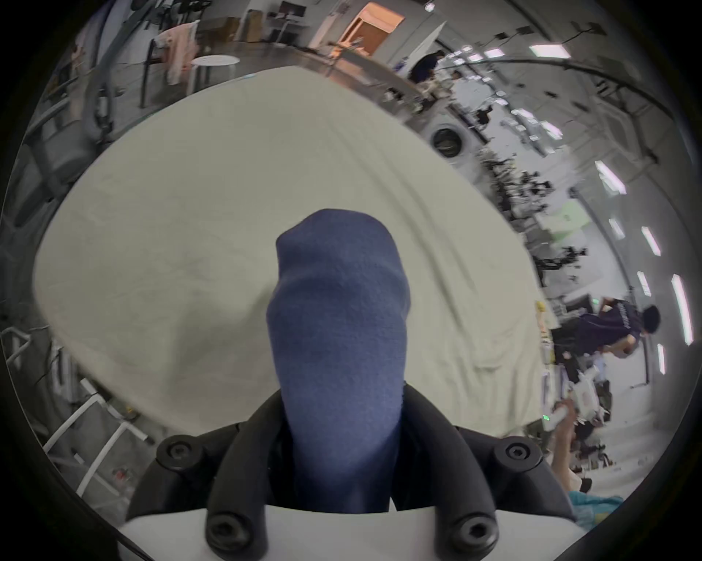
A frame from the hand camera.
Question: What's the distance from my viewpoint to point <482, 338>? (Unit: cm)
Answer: 40.3

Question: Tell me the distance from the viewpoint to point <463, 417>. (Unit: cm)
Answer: 29.9

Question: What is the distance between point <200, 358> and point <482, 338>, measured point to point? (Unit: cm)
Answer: 50.9

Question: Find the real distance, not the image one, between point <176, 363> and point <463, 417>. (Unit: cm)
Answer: 44.5

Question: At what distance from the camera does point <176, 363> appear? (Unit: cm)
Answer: 13.2

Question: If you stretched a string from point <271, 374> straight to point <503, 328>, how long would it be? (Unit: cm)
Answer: 60.0

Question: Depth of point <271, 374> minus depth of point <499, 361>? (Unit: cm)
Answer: -24.7

